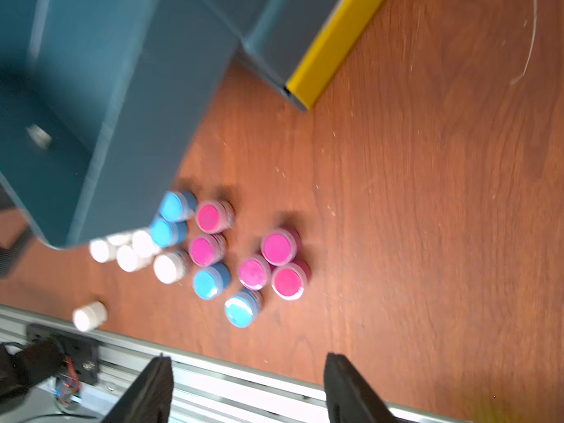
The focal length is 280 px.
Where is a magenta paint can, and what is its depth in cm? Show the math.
Position in the image: (215, 212)
Opposite edges: (196, 217), (234, 217)
Size in the image = 234 - 196 = 38 px
Real size ≈ 4.3 cm
Distance = focal length × real size / size in the image = 280 × 4.3 / 38 = 31.7 cm
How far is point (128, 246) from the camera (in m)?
0.366
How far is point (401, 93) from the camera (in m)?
0.248
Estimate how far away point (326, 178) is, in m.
0.283
